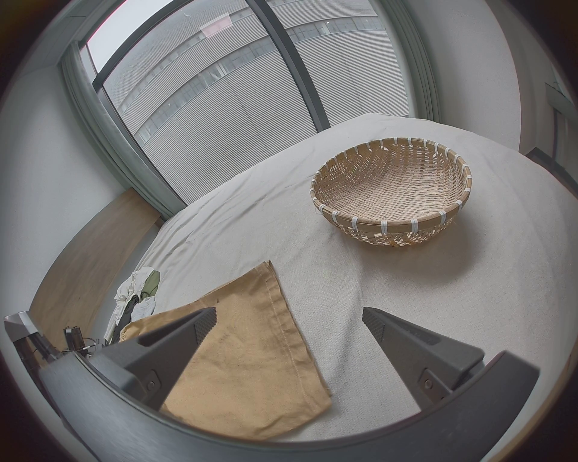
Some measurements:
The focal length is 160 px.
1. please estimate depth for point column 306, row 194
43.3cm
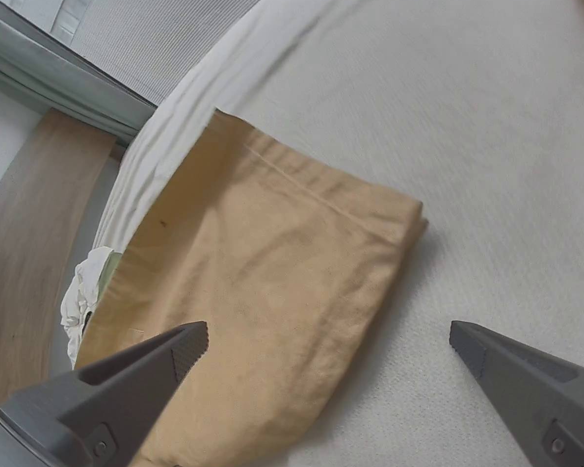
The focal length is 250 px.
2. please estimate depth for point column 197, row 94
54.9cm
